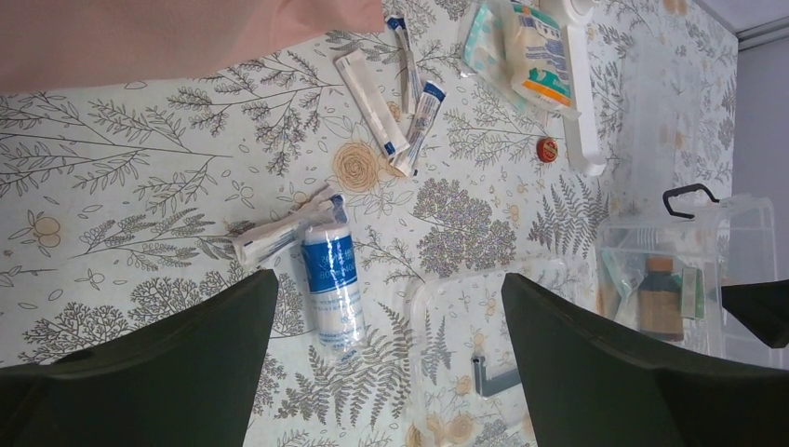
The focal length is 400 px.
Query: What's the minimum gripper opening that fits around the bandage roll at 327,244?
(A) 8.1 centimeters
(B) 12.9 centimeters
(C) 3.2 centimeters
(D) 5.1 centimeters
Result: (C)
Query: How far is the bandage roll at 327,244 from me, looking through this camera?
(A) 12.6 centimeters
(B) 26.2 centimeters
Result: (B)
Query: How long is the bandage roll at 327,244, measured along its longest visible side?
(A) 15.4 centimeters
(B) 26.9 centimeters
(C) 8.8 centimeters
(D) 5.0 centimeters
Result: (C)
